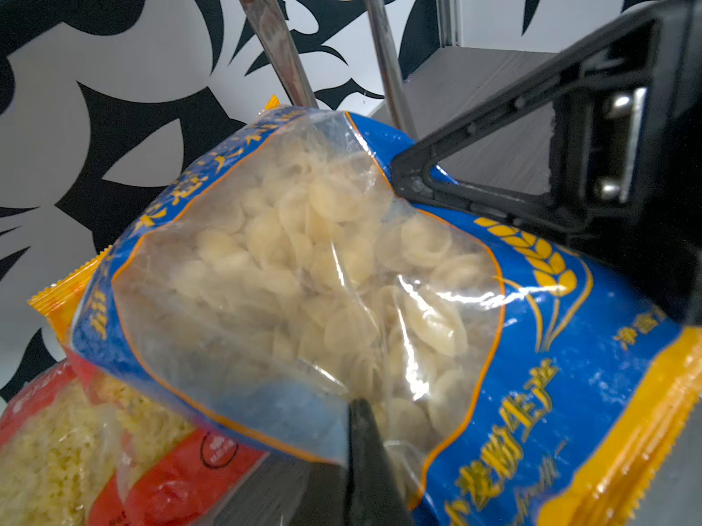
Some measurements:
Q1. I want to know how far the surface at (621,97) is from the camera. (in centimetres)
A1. Approximately 7.3cm

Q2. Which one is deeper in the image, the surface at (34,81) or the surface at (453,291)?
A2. The surface at (34,81)

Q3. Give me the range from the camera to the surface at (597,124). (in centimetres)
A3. Approximately 8.1cm

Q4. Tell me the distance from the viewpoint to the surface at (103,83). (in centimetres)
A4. Approximately 32.9cm

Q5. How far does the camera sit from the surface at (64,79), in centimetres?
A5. Approximately 30.7cm

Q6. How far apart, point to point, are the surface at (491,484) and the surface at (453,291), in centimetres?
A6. Approximately 4.8cm

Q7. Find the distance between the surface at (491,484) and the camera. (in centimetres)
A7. Approximately 7.8cm

